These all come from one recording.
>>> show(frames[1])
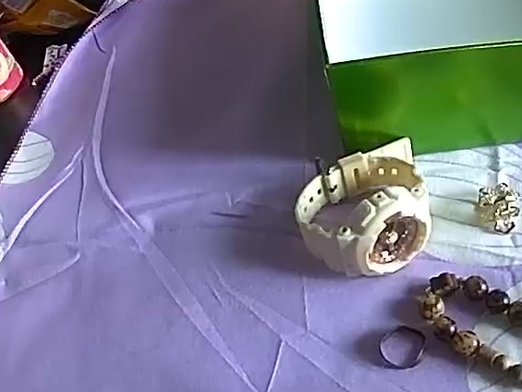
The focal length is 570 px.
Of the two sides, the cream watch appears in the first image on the right.
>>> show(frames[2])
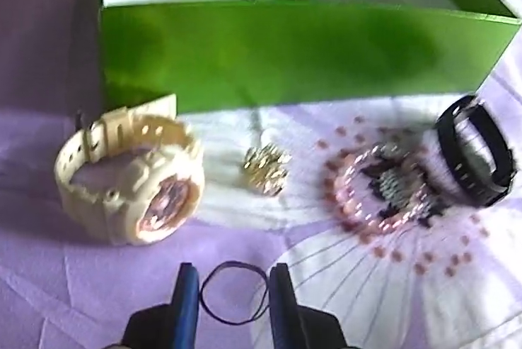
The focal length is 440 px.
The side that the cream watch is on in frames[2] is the left.
